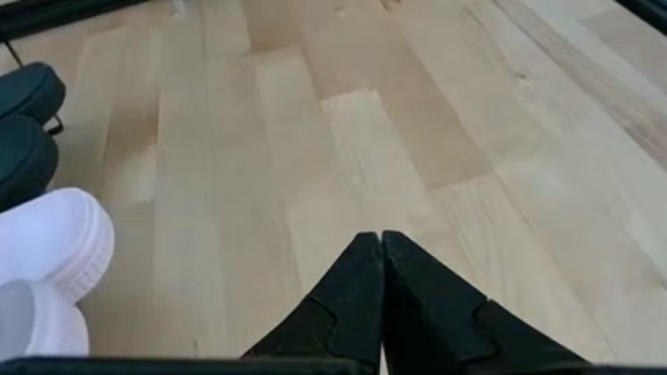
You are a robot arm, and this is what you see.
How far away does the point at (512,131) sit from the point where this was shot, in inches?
From the viewpoint of this photo, the point at (512,131) is 14.7 inches away.
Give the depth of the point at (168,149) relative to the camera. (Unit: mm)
The point at (168,149) appears at a camera distance of 437 millimetres.
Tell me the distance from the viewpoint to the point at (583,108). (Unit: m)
The point at (583,108) lies at roughly 0.377 metres from the camera.
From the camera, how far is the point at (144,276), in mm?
The depth of the point at (144,276) is 348 millimetres.
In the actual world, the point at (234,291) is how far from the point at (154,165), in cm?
The distance separating the point at (234,291) and the point at (154,165) is roughly 15.4 centimetres.
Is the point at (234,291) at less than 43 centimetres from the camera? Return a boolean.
True
